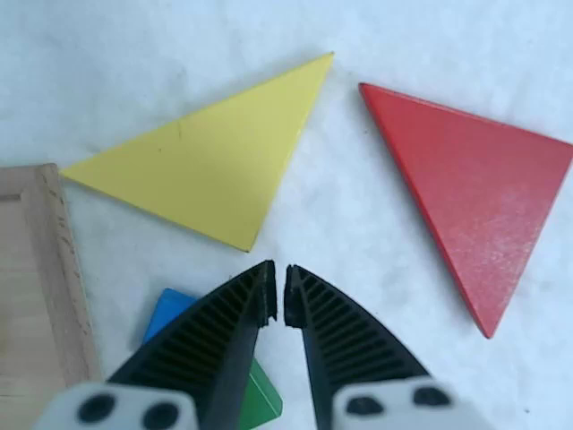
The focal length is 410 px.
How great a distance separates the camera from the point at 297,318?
112 mm

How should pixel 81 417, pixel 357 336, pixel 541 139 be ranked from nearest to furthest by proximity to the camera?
pixel 81 417, pixel 357 336, pixel 541 139

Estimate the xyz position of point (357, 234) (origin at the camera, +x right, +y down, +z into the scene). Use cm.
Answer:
(2.7, 0.9, 14.3)

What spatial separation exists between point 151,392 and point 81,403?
0.48 inches

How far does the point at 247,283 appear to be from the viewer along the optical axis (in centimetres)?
12.0

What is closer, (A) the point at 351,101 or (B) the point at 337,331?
(B) the point at 337,331

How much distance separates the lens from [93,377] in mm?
164

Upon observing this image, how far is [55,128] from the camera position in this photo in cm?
14.2

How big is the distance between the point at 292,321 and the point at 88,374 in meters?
0.100

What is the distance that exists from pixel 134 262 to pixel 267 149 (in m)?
0.067

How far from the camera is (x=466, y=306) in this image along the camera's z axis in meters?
0.146

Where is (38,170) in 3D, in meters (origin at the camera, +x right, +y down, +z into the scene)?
(-0.084, -0.013, 0.141)

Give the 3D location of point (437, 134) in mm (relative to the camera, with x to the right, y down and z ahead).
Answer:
(48, -23, 125)

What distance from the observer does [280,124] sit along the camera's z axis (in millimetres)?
132

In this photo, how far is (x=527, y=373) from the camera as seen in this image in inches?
5.96

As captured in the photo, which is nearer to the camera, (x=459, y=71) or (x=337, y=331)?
(x=337, y=331)

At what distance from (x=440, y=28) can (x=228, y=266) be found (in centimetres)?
10.5

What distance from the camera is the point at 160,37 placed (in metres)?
0.132

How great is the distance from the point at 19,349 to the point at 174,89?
0.121 metres

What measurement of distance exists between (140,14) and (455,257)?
0.129 metres

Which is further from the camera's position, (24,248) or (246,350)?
(24,248)

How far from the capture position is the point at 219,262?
14.9 cm

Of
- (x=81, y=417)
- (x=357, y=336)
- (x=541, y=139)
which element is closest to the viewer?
(x=81, y=417)
